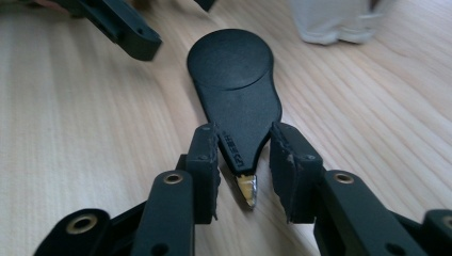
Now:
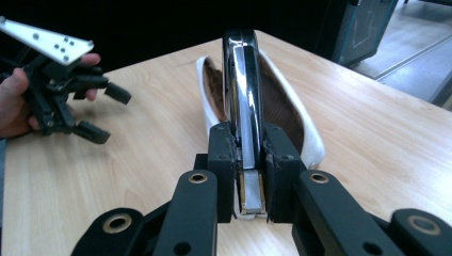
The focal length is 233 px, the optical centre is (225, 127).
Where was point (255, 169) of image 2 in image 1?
moved
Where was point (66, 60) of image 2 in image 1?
out of view
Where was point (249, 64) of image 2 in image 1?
moved
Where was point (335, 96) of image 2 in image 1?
out of view
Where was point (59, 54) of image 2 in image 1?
out of view
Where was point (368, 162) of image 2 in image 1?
out of view
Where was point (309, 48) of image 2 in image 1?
out of view
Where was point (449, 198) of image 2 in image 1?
out of view
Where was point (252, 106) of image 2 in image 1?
moved
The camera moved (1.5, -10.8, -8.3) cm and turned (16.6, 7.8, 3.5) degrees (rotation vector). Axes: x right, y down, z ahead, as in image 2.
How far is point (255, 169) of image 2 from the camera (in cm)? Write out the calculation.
In image 1: it moved, so can't triangulate
Depth ≈ 8.6 cm
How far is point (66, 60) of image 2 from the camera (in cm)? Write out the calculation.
In image 1: out of view, so can't triangulate
Depth ≈ 27.8 cm
